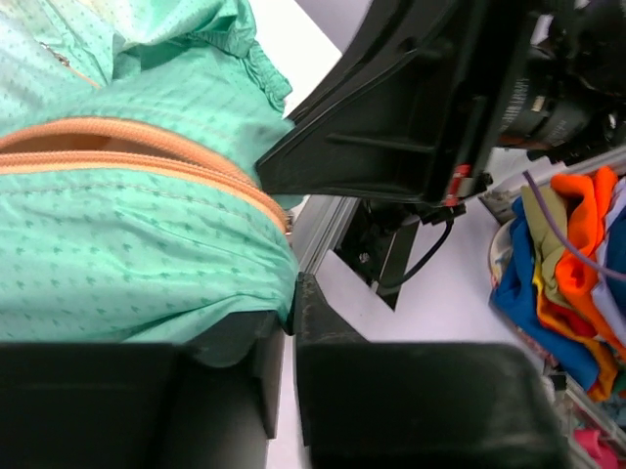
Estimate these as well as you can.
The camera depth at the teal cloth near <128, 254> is eleven centimetres.
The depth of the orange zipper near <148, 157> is twelve centimetres.
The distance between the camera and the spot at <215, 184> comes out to twelve centimetres.
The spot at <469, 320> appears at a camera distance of fifty-nine centimetres.
